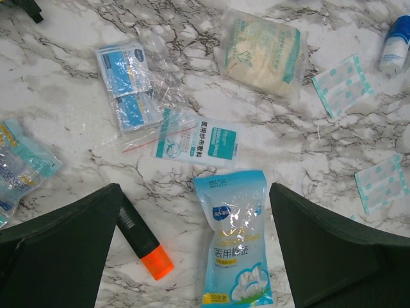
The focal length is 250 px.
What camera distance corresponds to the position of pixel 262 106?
33.2 cm

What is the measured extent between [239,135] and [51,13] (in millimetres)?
251

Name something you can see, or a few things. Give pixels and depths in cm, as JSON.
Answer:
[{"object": "blue cotton pouch", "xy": [234, 238], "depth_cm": 28.7}, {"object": "orange-capped marker", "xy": [146, 247], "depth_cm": 27.5}]

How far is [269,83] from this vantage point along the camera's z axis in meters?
0.32

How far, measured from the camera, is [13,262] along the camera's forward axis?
0.07 metres

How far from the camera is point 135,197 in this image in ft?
0.95

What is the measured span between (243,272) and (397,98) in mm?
358

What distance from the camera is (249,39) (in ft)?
1.01

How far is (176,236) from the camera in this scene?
0.30m

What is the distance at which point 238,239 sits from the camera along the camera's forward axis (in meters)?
0.29

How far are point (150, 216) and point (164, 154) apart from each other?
0.07 meters

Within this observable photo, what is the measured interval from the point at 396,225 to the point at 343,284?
0.41 m

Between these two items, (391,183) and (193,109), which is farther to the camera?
(391,183)

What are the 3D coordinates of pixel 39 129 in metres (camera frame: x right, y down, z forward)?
(-0.178, -0.030, 0.265)

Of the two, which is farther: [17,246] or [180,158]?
[180,158]

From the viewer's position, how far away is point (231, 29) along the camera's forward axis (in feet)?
1.02

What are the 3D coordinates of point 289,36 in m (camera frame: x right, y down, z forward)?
(0.103, -0.150, 0.312)

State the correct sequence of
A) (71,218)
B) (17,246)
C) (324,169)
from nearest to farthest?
1. (17,246)
2. (71,218)
3. (324,169)
